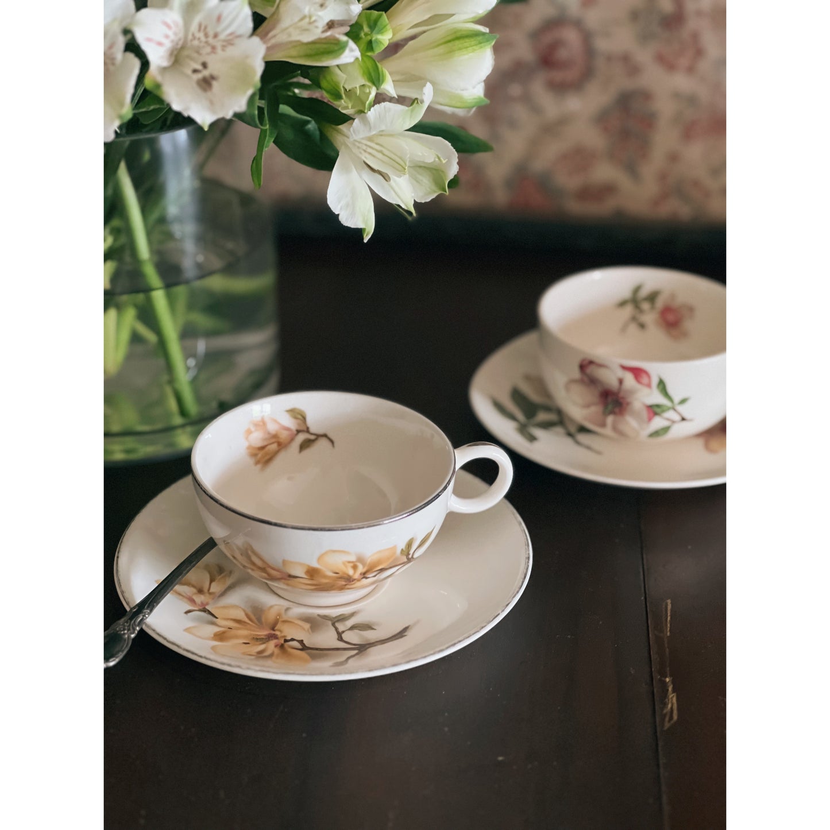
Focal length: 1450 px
<question>Can I get the width of the white teacup with magnolia design @ [330, 491] (cm)? No need to be exact.</question>
<answer>Somewhere near 9 cm.</answer>
<question>Depth estimate for the white teacup with magnolia design @ [330, 491], please. Answer in cm. No need to be exact.</question>
<answer>Somewhere near 61 cm.</answer>
<question>hey which is further back, the saucer @ [340, 632] or the glass vase</question>
<answer>Looks like the glass vase.</answer>
